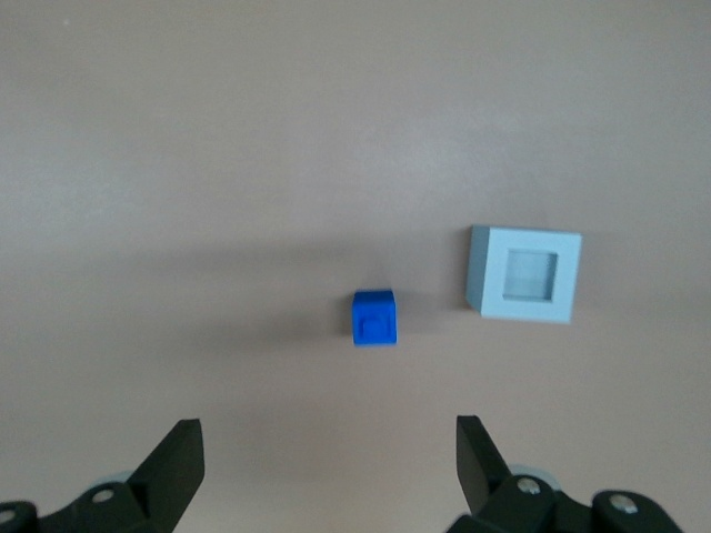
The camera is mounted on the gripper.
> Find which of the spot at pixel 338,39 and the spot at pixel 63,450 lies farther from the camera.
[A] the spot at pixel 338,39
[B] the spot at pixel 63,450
[B] the spot at pixel 63,450
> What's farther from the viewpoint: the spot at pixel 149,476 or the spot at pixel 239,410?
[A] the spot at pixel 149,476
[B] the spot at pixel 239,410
[B] the spot at pixel 239,410
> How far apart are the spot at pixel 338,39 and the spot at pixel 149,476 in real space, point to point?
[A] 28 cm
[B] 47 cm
[B] 47 cm
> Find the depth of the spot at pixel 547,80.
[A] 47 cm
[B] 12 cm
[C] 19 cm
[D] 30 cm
[A] 47 cm
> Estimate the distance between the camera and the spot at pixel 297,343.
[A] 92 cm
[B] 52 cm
[B] 52 cm
